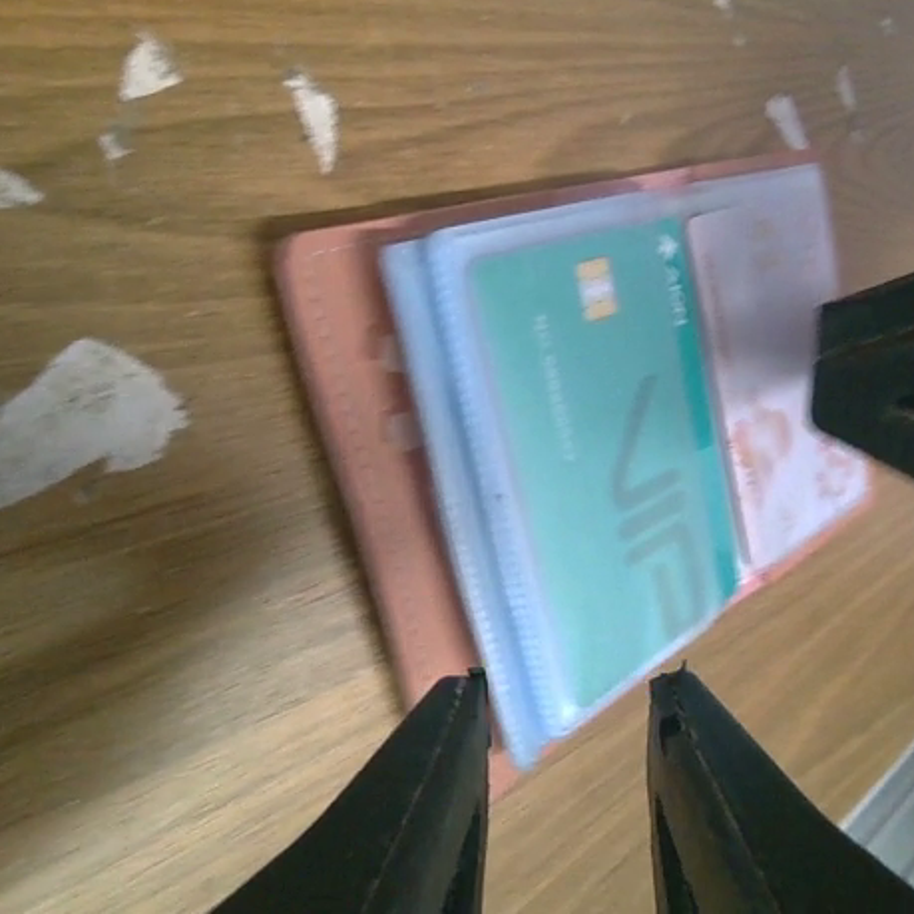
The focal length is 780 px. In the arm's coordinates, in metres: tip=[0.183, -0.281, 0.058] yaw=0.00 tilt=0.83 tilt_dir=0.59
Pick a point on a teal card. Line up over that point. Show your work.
Teal card: at (586, 317)
Going straight down, the gripper lands at: (371, 644)
Offset right in the picture ≈ 0.037 m
Offset up in the picture ≈ 0.057 m
Picture right, in the arm's axes = (cos(yaw), sin(yaw)) = (cos(0.00), sin(0.00)) = (1.000, 0.000)
Picture up, in the arm's axes = (-sin(yaw), cos(yaw)) = (0.000, 1.000)
Move = offset right × picture right + offset up × picture up = 0.037 × (1.000, 0.000) + 0.057 × (0.000, 1.000) = (0.037, 0.057) m
Goal = tip + move = (0.183, -0.281) + (0.037, 0.057) = (0.220, -0.224) m
Distance to move = √(0.037² + 0.057²) = 0.068 m
Lined up to begin with (within 0.02 m)? 0.068 ≥ 0.02, so no
